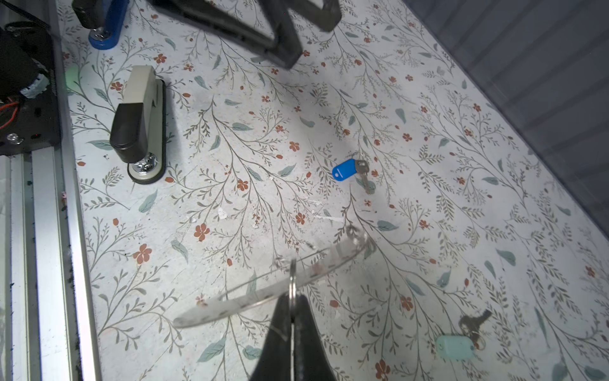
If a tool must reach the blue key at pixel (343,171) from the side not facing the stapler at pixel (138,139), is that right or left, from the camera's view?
right
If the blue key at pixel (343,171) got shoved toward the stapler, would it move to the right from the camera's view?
no
